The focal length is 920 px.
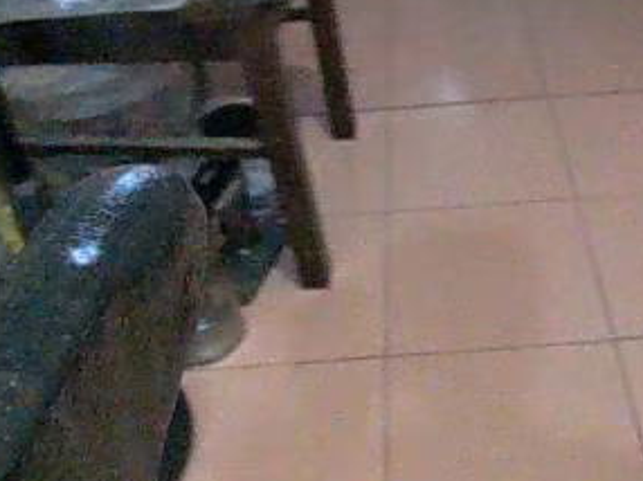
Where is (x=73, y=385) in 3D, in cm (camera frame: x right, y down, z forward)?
(-1.7, 1.0, 6.9)

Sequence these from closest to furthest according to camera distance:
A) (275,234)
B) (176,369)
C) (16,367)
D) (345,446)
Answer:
(16,367) < (176,369) < (345,446) < (275,234)

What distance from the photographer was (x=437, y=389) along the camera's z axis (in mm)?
1032

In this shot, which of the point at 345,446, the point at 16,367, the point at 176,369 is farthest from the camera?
the point at 345,446

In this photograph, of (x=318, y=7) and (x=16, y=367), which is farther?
(x=318, y=7)

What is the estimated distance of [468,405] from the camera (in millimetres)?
1009

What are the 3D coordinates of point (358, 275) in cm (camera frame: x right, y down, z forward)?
(5.1, 4.4, 119.4)

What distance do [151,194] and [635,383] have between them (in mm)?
982

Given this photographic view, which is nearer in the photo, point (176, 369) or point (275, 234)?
point (176, 369)

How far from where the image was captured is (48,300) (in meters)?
0.074

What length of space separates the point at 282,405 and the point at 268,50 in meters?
0.394

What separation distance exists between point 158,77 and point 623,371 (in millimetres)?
651

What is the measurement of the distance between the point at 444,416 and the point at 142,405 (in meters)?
0.944

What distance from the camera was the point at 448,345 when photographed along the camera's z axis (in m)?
1.079

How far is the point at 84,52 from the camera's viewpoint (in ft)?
3.181

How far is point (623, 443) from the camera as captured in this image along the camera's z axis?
3.080ft

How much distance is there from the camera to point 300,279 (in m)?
1.198

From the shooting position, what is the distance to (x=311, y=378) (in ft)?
3.526

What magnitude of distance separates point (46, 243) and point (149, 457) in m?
0.023

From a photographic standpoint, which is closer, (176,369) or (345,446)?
(176,369)

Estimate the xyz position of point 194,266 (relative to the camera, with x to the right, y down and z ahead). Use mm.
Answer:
(-13, 3, 101)

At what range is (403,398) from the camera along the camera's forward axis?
3.378ft
